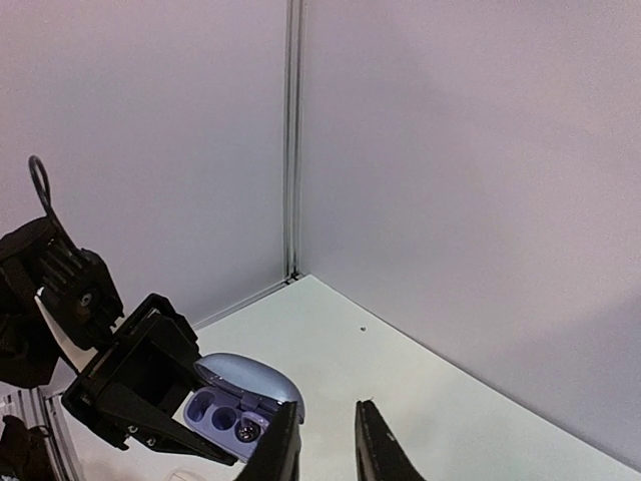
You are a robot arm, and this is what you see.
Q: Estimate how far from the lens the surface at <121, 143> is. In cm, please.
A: 51.2
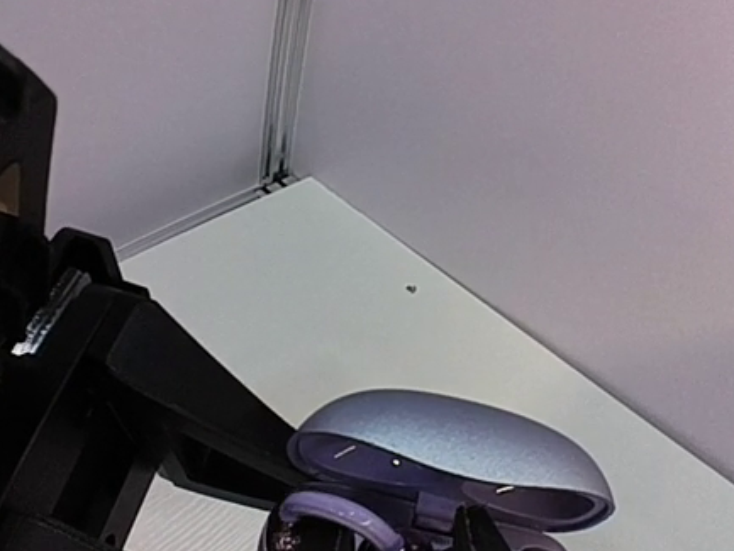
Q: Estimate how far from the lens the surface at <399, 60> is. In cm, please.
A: 61.5
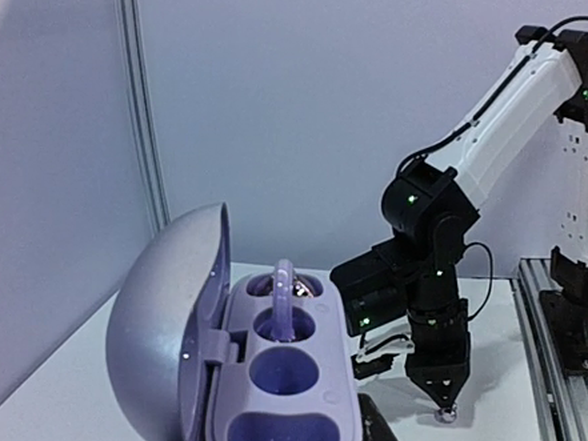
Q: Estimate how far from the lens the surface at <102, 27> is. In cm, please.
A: 70.0
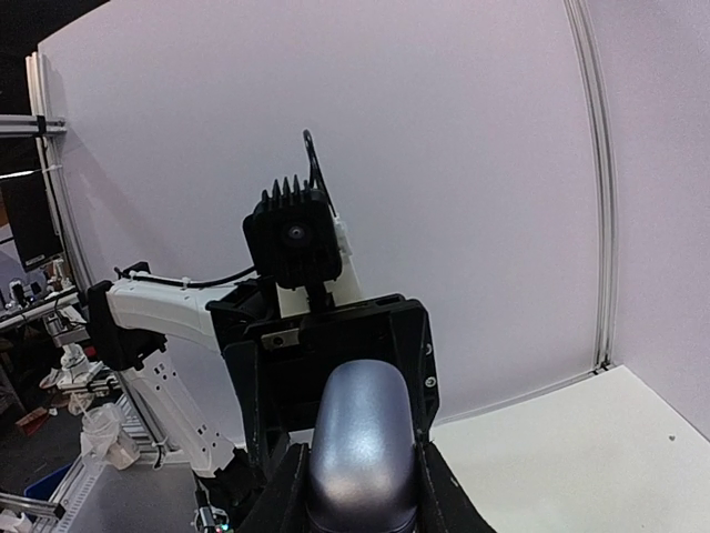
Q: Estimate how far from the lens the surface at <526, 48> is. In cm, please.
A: 54.8
